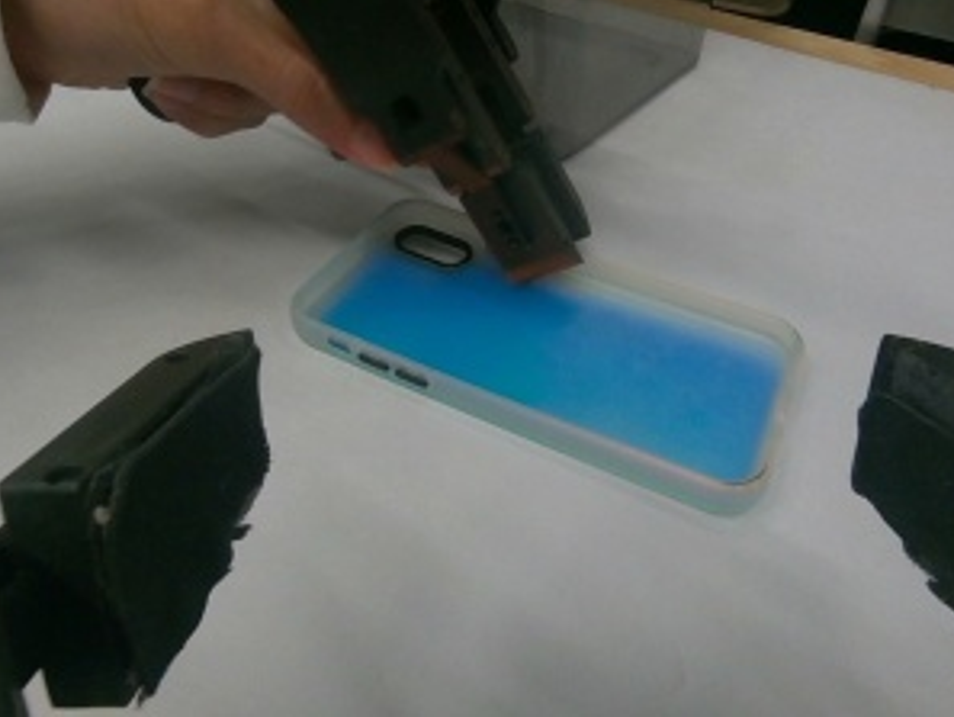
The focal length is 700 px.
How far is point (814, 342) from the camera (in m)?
0.22
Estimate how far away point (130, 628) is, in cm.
6.1
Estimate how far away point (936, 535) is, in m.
0.08
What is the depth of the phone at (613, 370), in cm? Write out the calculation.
Actual span ≈ 15.4 cm
Opposite edges: (319, 273), (776, 425)
Span in the image = √((776 − 319)² + (425 − 273)²) = 482 px
Depth = focal length × actual span ÷ span in the image = 700 × 15.4 ÷ 482 = 22.4 cm
